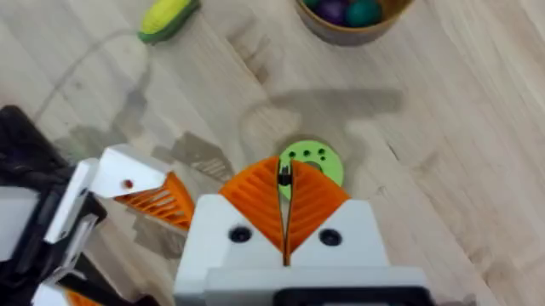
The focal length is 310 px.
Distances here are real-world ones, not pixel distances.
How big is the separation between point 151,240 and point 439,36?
0.479 meters

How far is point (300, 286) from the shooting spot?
10.5cm

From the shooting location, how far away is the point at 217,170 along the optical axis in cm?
43.1

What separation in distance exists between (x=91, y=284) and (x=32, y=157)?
0.235m

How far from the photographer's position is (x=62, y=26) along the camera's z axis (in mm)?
408

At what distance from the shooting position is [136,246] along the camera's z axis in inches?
17.93

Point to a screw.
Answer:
[285, 176]

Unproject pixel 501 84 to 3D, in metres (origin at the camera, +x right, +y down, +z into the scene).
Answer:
(0.285, -0.082, 0.394)

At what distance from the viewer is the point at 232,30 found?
15.66 inches

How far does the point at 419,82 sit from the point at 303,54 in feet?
0.500

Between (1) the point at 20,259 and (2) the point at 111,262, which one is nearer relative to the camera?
(1) the point at 20,259

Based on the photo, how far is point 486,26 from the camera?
0.383 meters

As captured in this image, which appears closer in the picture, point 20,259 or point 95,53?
point 20,259

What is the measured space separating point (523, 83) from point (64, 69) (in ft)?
1.964

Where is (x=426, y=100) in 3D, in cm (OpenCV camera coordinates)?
(19.4, -6.2, 40.2)

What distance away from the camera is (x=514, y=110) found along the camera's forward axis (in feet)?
1.309

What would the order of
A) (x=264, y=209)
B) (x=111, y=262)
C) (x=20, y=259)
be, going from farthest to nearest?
(x=111, y=262)
(x=20, y=259)
(x=264, y=209)

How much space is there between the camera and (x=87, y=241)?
45.7 centimetres
